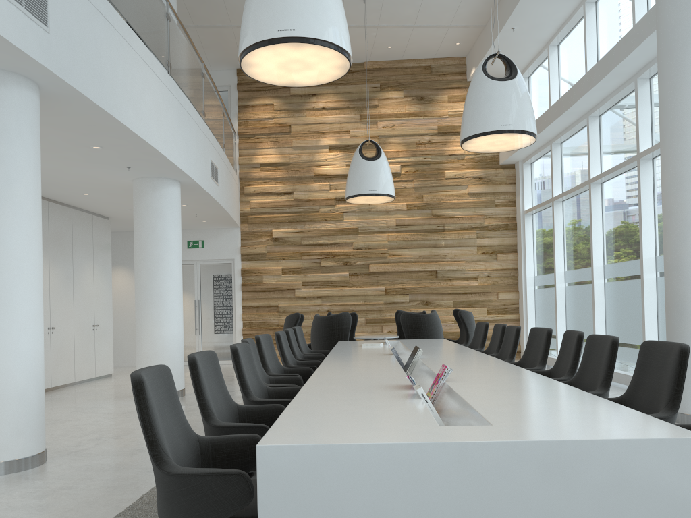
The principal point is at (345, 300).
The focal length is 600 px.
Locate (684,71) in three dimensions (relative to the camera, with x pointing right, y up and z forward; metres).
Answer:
(3.26, 2.20, 5.75)

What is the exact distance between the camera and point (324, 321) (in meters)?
9.10

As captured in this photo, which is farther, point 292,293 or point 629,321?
point 292,293

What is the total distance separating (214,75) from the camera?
13.6 metres

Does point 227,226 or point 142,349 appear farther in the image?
point 227,226

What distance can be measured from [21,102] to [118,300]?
9.51 metres

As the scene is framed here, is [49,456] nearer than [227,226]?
Yes

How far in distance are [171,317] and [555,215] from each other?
23.7ft

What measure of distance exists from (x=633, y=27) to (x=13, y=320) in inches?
297

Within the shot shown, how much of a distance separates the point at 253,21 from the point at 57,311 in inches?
282

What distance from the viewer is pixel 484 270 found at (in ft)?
43.0

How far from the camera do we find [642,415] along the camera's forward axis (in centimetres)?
239

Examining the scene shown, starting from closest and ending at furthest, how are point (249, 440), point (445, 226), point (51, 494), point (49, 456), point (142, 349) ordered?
point (249, 440) < point (51, 494) < point (49, 456) < point (142, 349) < point (445, 226)

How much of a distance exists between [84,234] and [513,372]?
29.6 ft

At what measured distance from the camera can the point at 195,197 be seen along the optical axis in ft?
32.4

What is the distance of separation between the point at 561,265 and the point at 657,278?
3241mm

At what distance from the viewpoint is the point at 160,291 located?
8.33 meters

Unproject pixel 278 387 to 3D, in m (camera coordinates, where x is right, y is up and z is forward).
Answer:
(-0.50, -0.64, 4.43)

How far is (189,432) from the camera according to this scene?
2.64 meters

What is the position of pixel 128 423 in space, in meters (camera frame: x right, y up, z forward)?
(-2.37, -1.35, 6.52)

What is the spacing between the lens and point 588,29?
9693 millimetres

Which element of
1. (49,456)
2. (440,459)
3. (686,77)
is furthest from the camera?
(686,77)

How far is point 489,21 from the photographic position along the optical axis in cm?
1150
